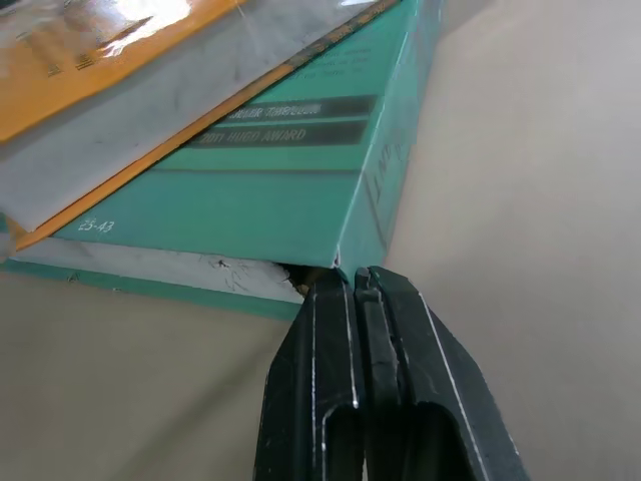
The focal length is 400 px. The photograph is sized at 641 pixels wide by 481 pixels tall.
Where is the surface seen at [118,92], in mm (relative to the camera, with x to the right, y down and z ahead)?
(-63, -48, 127)

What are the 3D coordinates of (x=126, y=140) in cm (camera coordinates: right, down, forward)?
(-6.3, -3.4, 13.4)

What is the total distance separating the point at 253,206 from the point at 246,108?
2.09 inches

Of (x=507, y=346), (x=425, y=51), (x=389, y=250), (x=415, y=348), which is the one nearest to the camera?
(x=415, y=348)

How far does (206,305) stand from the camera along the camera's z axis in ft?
0.430

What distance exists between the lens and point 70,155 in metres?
0.126

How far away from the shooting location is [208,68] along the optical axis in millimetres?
140

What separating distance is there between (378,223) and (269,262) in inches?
1.38

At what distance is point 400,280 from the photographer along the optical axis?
0.083m

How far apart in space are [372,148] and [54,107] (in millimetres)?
96

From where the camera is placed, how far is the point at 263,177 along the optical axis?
11.3cm

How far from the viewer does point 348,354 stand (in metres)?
0.063

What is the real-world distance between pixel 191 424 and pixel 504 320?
3.43 inches

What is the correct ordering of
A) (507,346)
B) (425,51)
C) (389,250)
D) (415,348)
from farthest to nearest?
(425,51), (389,250), (507,346), (415,348)

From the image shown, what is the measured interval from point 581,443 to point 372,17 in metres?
0.150

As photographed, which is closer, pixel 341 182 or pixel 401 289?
pixel 401 289

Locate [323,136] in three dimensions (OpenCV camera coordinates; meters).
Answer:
(0.003, -0.031, 0.116)

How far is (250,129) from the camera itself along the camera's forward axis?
0.435ft

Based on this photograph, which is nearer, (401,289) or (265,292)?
(401,289)

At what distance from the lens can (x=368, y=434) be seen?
0.197 ft

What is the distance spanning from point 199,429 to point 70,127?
0.099 meters

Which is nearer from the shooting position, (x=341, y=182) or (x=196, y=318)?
(x=341, y=182)

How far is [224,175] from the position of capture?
4.77 inches
